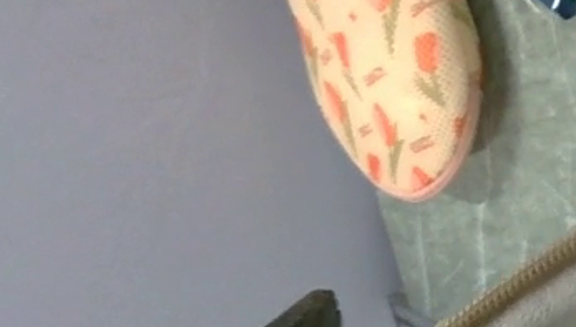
How far is the surface at x=188, y=42 away from the surface at x=75, y=126? Answer in inches. Format: JSON Answer: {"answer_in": 3.9}
distance camera the surface at x=188, y=42
Answer in inches. Format: JSON Answer: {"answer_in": 22.6}
Find the distance between the surface at x=452, y=165 and the camera. Answer in inches. Format: JSON Answer: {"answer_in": 15.7}
what's the real distance the surface at x=200, y=136 to the surface at x=196, y=234
Answer in inches. Format: JSON Answer: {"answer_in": 3.0}
What distance separates the surface at x=100, y=67 from the camera? Answer in inches. Format: JSON Answer: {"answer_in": 21.9}
How far is the surface at x=452, y=165 from the surface at x=238, y=133? Answer in inches. Format: JSON Answer: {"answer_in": 9.1}
Quick one: depth of the surface at x=238, y=133? Answer in inches. Format: JSON Answer: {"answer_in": 23.2}
